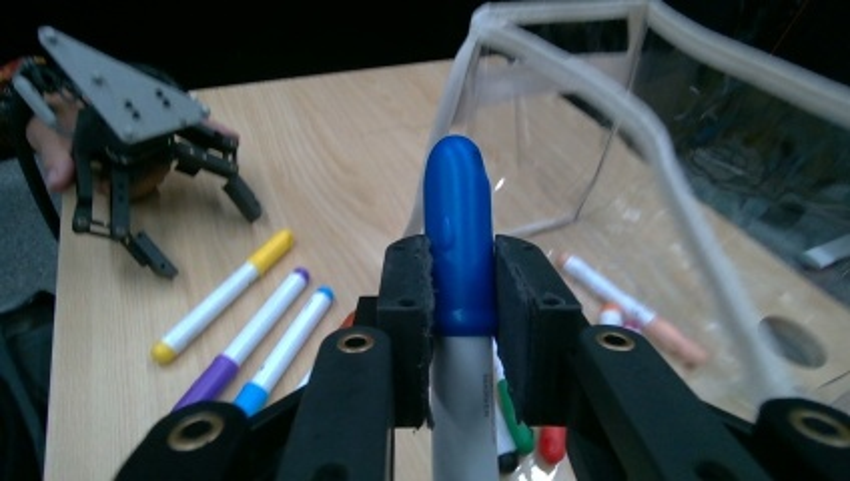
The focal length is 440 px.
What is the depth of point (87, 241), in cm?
35.2
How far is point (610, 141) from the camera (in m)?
0.38
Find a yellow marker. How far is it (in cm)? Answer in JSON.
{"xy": [167, 349], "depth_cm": 28.1}
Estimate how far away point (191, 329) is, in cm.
29.4
